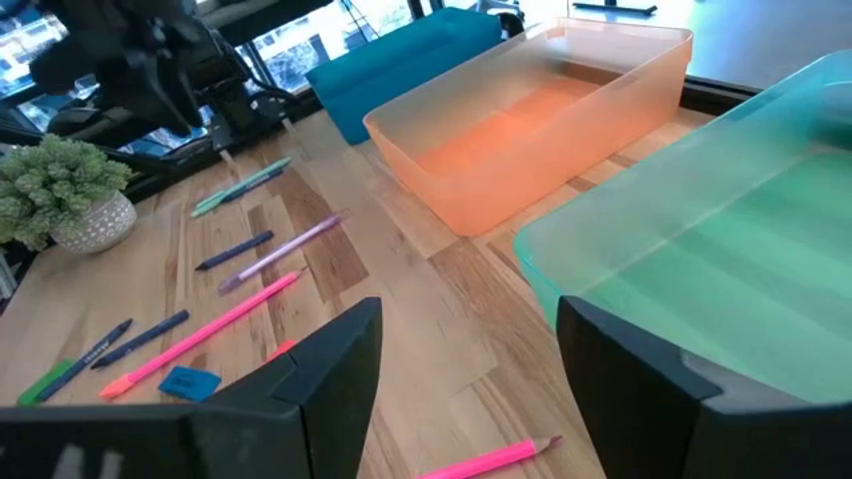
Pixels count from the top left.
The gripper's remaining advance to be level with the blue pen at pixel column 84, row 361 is 0.23 m.
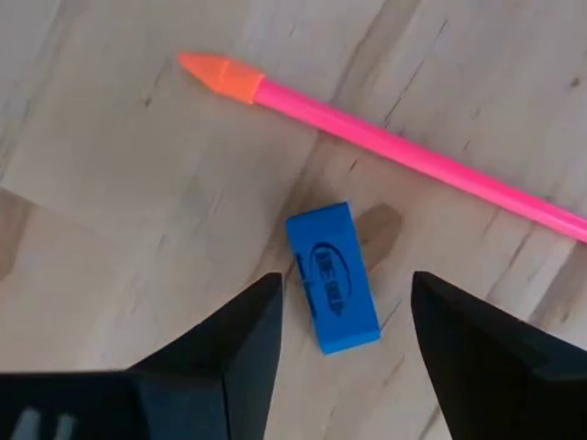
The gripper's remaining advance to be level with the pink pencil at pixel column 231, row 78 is 0.03 m.
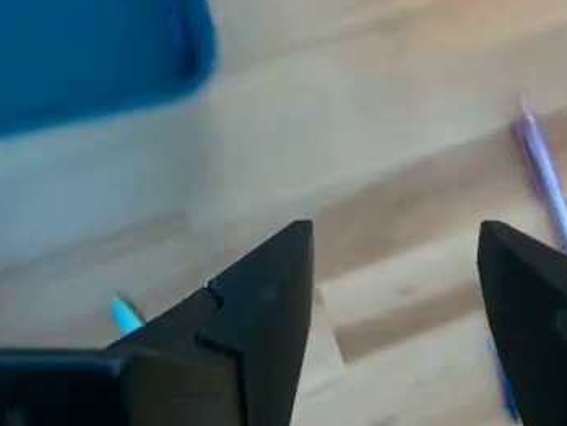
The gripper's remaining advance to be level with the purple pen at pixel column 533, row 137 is 0.17 m.
